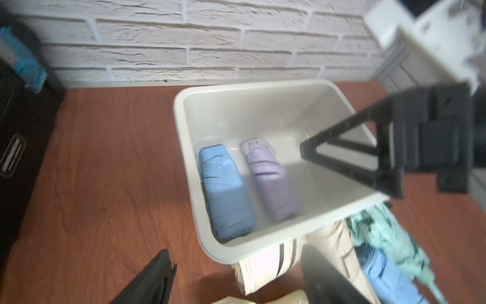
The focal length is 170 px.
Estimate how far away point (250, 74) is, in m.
0.53
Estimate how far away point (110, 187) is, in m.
0.30
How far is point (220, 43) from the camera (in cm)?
42.9
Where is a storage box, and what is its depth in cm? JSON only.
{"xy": [282, 112], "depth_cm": 35.4}
